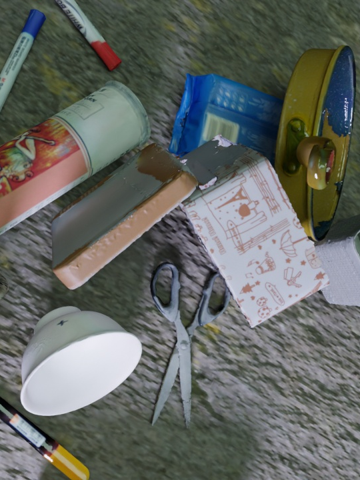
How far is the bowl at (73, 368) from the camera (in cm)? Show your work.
Edges: (22, 358), (140, 358)
Real size ≈ 11.1 cm
Size in pixels = 140 - 22 = 118 px
Focal length ≈ 610 px
Depth = focal length × real size / size in pixels = 610 × 11.1 / 118 = 57.4 cm
